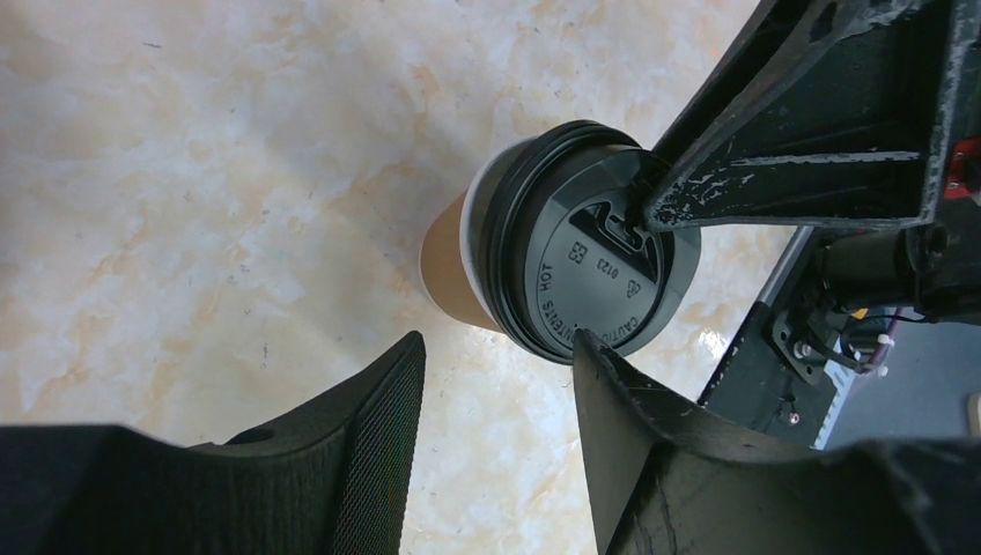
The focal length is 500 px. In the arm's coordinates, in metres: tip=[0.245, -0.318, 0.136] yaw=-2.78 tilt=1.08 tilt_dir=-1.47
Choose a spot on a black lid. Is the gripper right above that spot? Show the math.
Black lid: at (577, 271)
Going straight down, the gripper lands at: (394, 347)
Gap right in the image ≈ 0.033 m
Gap up in the image ≈ 0.024 m
Image right, in the arm's axes = (cos(yaw), sin(yaw)) = (cos(-2.78), sin(-2.78)) = (-0.935, -0.354)
Image up, in the arm's axes = (-sin(yaw), cos(yaw)) = (0.354, -0.935)
Move = gap right * image right + gap up * image up = 0.033 * (-0.935, -0.354) + 0.024 * (0.354, -0.935) = (-0.022, -0.034) m
New position = tip + move = (0.245, -0.318) + (-0.022, -0.034) = (0.223, -0.352) m
Length of the move = sqrt((-0.022)^2 + (-0.034)^2) = 0.040 m
Lined up (within 0.02 m)? 0.040 >= 0.02, so no
